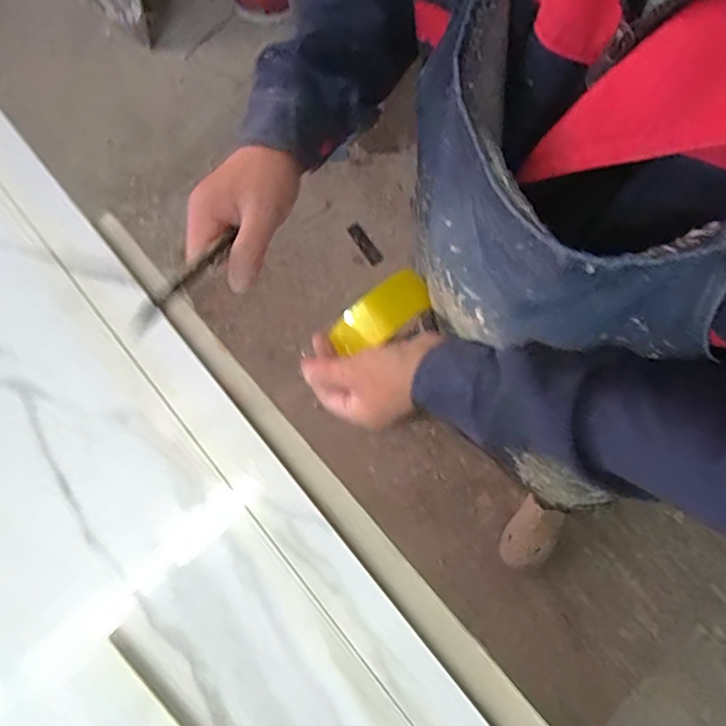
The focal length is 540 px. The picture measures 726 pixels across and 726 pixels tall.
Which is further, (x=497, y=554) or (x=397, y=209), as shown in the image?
(x=397, y=209)

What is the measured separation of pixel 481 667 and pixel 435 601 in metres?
0.063

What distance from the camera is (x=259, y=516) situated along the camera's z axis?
0.460 metres

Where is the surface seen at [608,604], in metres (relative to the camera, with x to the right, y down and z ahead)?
(0.586, 0.576, 1.282)

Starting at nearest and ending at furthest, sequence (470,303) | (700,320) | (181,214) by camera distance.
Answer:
(700,320)
(470,303)
(181,214)

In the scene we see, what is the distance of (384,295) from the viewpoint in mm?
507

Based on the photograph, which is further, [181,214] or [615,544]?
[181,214]

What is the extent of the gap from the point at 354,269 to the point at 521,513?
79.3cm

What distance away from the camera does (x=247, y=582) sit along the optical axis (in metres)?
0.444

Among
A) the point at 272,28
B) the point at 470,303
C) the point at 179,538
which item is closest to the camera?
the point at 470,303

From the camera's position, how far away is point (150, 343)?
19.94 inches

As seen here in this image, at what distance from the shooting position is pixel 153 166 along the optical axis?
1.634 meters

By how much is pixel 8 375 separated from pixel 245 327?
0.967 meters

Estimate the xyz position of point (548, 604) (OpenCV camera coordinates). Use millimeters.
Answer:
(435, 566, 1261)

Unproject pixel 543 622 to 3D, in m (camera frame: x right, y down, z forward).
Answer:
(0.418, 0.602, 1.247)

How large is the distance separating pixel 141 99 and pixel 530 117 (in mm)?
1817

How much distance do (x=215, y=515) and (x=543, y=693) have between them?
3.507 feet

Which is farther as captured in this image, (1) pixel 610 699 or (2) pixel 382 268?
(2) pixel 382 268

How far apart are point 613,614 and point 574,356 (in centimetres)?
117.2

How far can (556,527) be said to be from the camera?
1229mm

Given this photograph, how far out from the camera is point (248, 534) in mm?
455

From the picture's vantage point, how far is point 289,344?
4.947ft

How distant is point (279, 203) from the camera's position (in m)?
0.408
